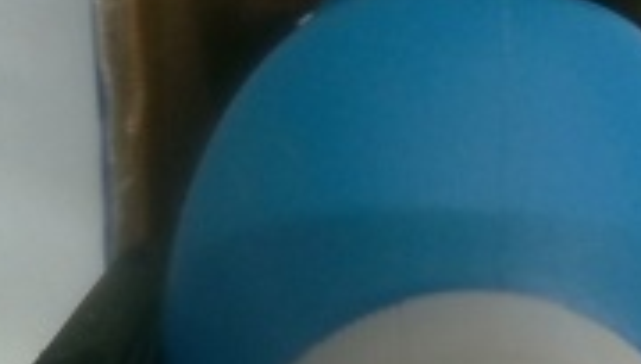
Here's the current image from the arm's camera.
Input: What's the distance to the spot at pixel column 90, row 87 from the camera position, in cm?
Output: 29 centimeters.
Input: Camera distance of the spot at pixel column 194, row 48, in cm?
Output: 17 centimeters.
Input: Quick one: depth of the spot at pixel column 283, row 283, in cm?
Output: 7 centimeters.
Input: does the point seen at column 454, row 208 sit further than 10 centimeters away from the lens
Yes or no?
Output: No.
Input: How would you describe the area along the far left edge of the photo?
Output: It is a plain, pale grey area beside a narrow brownish strip.
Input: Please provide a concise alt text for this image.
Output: A blurry close-up of a rounded blue object with a pale, curved area at the bottom of the frame.
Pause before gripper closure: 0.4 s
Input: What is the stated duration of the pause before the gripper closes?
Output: 0.4 seconds
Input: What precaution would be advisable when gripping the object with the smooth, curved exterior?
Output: Close the grip gradually and evenly, as the rounded surface may allow it to slip.
